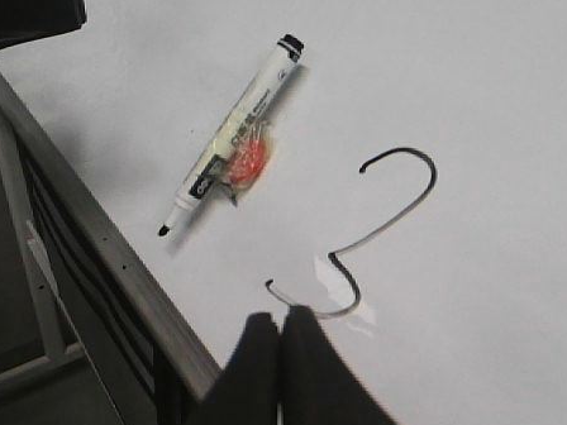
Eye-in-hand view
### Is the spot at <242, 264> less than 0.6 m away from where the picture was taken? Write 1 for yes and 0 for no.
1

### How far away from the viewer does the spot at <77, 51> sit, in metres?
Approx. 0.536 m.

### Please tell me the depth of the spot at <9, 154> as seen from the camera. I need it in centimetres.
Approx. 94.4 cm.

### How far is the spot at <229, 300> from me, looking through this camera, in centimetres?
Approx. 33.3 cm.

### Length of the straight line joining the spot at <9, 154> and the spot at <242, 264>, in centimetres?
Approx. 73.4 cm.

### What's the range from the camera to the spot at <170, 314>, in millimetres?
Approx. 353 mm.

